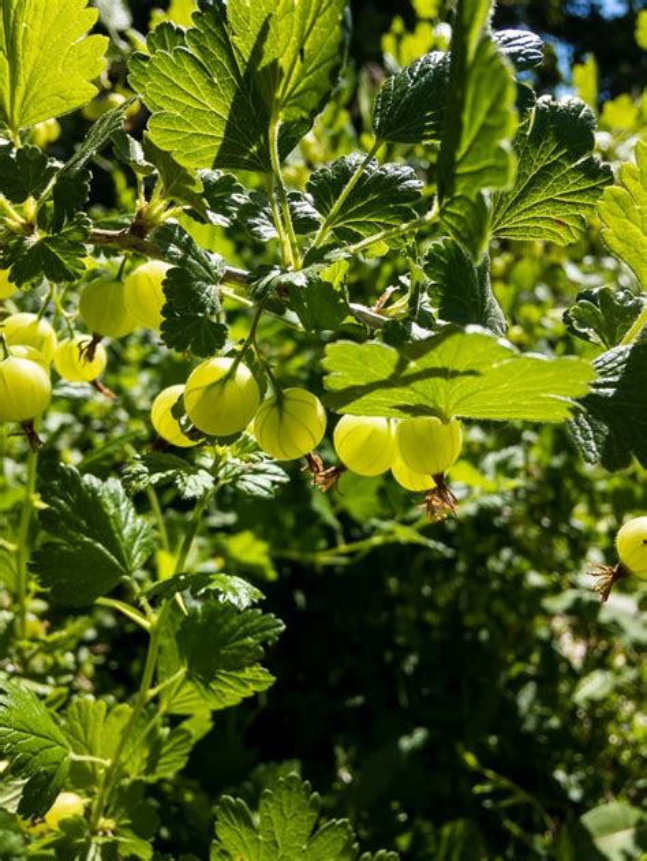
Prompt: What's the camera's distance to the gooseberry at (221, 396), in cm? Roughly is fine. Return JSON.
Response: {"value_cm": 25}

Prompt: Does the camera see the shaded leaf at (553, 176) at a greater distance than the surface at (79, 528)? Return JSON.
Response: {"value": false}

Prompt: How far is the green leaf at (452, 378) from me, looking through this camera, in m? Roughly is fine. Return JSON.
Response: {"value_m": 0.23}

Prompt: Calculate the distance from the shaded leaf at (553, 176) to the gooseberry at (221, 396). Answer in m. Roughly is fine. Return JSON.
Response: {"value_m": 0.08}

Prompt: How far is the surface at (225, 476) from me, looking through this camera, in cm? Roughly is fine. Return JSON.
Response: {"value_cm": 30}

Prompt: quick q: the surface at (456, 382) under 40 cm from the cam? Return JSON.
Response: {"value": true}

